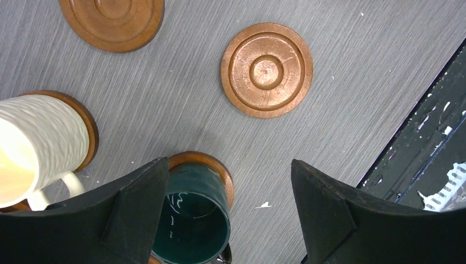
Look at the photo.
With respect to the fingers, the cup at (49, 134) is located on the left.
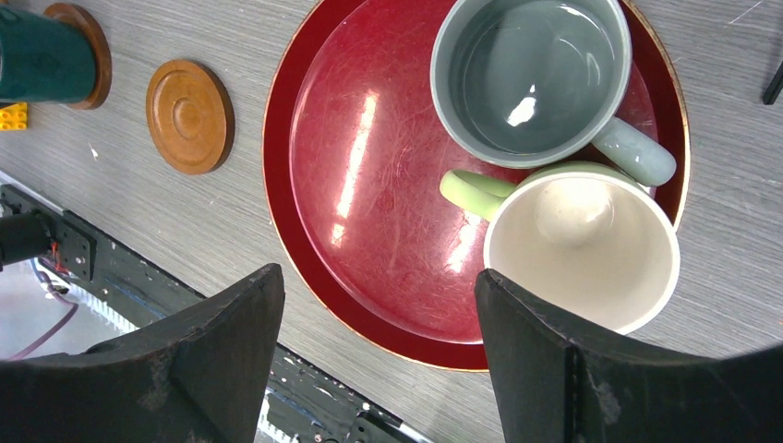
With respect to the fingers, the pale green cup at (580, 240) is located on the right.
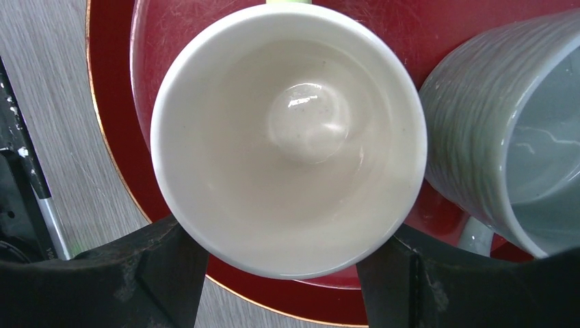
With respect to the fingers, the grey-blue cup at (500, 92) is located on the right.
